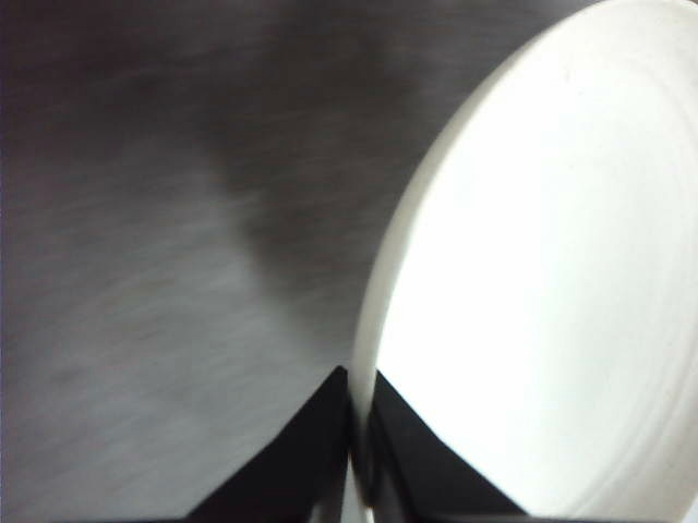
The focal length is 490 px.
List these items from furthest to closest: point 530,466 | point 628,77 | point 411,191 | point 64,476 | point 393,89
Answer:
point 393,89
point 64,476
point 530,466
point 628,77
point 411,191

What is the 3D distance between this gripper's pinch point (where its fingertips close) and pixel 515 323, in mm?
49

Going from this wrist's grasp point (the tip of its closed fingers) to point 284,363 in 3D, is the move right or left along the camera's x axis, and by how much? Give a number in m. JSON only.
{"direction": "left", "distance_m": 0.033}

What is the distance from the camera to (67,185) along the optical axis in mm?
170

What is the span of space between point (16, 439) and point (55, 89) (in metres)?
0.12

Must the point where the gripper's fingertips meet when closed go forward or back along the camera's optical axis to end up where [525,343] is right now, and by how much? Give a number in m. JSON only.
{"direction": "forward", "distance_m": 0.022}

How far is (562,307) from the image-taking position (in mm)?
153

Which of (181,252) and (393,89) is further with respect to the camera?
(393,89)

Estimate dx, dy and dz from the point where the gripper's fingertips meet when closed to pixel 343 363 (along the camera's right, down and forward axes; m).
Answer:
(-0.008, 0.018, 0.107)

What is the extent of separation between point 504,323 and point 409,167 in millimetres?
112

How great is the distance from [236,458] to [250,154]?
5.09 inches

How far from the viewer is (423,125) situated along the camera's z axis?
9.05 inches

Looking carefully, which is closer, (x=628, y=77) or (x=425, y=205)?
(x=425, y=205)

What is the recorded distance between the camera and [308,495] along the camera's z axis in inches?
2.88

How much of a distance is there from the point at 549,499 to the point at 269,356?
12.0cm

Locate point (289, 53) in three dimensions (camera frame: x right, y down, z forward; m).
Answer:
(-0.027, -0.083, 0.197)

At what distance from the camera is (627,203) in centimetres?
16.2

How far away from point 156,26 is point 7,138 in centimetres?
6.2

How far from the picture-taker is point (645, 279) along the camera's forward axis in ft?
0.60

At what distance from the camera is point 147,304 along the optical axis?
0.19 meters

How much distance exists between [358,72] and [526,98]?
10.8 cm

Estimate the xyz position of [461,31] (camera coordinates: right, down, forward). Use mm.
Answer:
(49, -108, 232)

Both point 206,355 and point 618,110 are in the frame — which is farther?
point 206,355

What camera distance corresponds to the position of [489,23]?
0.780 feet

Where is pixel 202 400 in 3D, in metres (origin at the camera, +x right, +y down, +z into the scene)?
(-0.064, 0.057, 0.204)

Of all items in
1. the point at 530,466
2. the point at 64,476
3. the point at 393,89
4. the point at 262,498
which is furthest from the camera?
the point at 393,89

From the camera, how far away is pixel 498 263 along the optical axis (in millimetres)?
132
